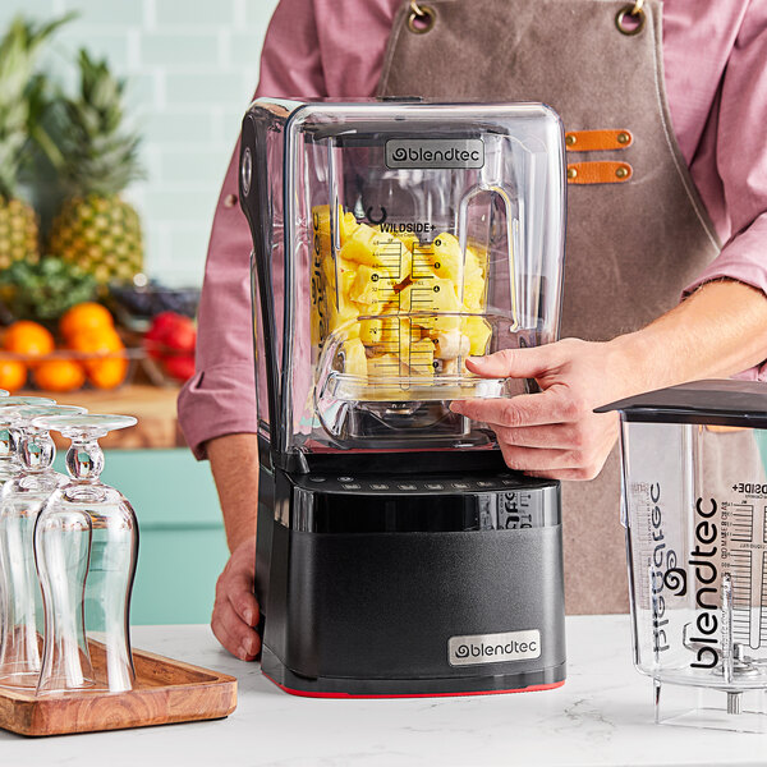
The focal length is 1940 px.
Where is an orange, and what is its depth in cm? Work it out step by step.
Location: (85, 318)
Endpoints: (59, 325), (110, 313)
Apparent size = sqrt((110 - 59)**2 + (325 - 313)**2) = 52 px
Actual size ~ 7.5 cm
Distance = focal length * actual size / apparent size = 1940 * 7.5 / 52 = 279.8 cm
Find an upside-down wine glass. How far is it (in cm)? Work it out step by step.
Location: (85, 565)
Endpoints: (85, 417), (87, 688)
Apparent size = sqrt((87 - 85)**2 + (688 - 417)**2) = 271 px
Actual size ~ 17.0 cm
Distance = focal length * actual size / apparent size = 1940 * 17.0 / 271 = 121.7 cm
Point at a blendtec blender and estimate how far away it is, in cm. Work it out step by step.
Location: (384, 391)
Endpoints: (394, 105), (409, 693)
Apparent size = sqrt((409 - 394)**2 + (693 - 105)**2) = 588 px
Actual size ~ 41.1 cm
Distance = focal length * actual size / apparent size = 1940 * 41.1 / 588 = 135.6 cm
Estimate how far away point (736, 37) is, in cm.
171.4
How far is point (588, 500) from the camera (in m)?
1.780
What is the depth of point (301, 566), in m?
1.314
